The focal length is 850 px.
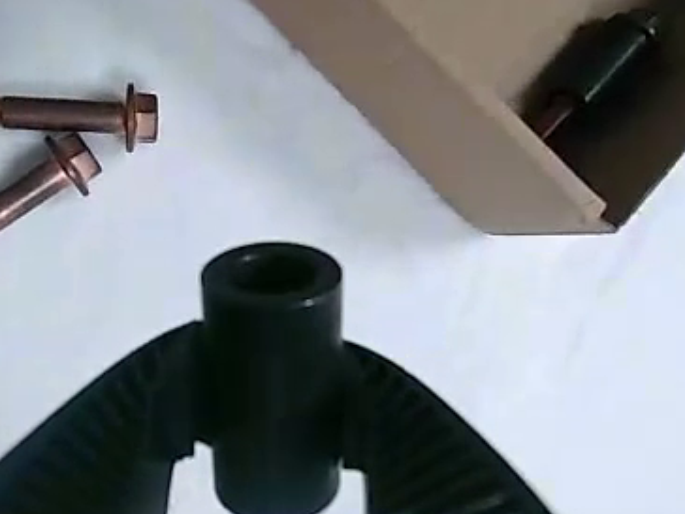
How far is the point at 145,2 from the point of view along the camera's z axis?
10.46 inches

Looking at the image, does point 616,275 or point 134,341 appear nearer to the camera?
point 134,341

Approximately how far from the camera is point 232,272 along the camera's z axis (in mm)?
127

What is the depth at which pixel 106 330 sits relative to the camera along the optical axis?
25.7 centimetres

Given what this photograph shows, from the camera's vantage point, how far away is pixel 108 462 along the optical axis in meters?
0.101

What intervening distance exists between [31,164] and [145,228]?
39 mm

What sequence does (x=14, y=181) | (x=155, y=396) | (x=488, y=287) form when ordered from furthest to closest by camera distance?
(x=488, y=287) > (x=14, y=181) > (x=155, y=396)

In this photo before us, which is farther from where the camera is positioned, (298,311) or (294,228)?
(294,228)

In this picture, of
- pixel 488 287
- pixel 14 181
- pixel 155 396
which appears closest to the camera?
pixel 155 396

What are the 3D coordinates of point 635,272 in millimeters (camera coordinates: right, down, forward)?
(110, 6, 326)

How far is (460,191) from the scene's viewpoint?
11.19 inches

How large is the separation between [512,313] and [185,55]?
14.5 centimetres

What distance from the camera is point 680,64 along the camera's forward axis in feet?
0.961

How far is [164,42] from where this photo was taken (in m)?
0.267

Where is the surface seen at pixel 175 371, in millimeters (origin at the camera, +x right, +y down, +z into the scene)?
(-24, 17, 123)

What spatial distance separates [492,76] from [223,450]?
0.209 metres

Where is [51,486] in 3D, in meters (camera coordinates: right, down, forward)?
(-0.034, 0.026, 0.097)

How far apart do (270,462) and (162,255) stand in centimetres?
14.7

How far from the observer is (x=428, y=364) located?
294 millimetres

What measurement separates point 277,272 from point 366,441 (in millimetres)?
30

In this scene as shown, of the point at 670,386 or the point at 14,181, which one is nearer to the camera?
the point at 14,181

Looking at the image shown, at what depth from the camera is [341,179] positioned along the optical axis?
0.937ft
